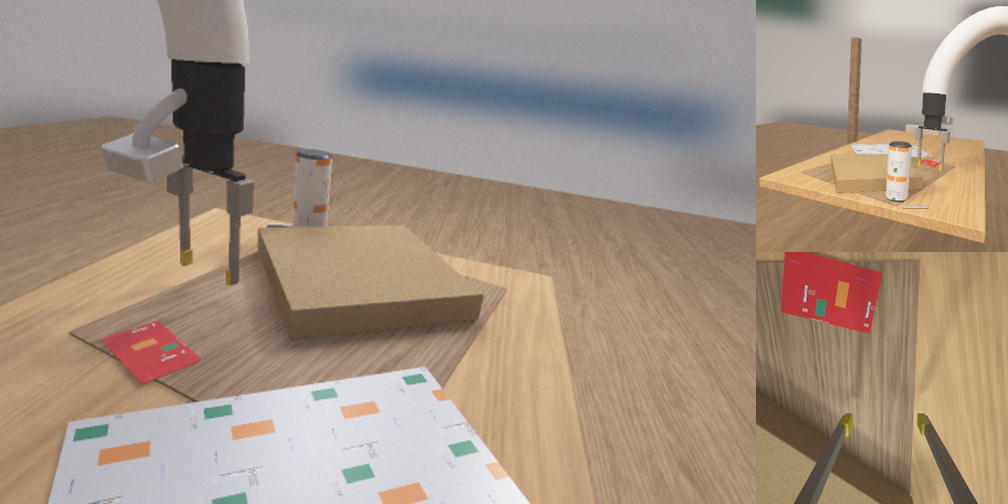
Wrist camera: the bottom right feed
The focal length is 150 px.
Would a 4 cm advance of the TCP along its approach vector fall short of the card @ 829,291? No
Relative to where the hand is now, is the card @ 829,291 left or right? Left, I think.
